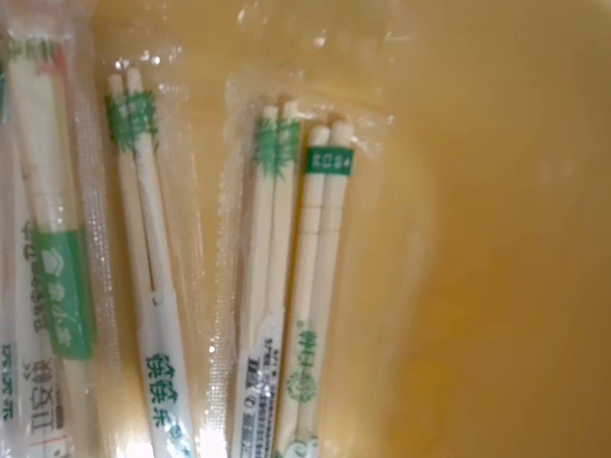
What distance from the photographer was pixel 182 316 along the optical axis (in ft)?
0.406

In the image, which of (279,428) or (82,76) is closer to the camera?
(82,76)

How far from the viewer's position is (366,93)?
0.131 metres

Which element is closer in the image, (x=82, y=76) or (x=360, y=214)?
(x=82, y=76)

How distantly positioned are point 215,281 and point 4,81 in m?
0.066

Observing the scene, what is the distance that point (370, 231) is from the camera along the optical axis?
138mm

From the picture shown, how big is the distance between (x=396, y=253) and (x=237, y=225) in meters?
0.043

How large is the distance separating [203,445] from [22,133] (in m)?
0.088

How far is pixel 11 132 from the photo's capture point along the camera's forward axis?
0.323 ft

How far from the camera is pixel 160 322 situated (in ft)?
0.383

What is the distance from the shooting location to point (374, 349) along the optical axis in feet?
0.468

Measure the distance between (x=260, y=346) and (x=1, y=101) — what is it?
83 mm

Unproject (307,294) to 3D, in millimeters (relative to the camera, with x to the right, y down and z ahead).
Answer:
(-1, 17, 134)

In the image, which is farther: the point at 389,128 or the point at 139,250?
the point at 389,128

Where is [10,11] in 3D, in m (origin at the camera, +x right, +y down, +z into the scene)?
(-0.062, -0.044, 0.098)

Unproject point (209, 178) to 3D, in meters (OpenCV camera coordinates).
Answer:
(-0.024, -0.012, 0.123)

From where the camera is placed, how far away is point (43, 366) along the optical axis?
105mm

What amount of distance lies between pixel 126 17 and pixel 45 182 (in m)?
0.039

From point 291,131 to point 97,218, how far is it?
50 mm

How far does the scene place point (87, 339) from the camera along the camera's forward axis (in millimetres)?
107

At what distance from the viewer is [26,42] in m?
0.099
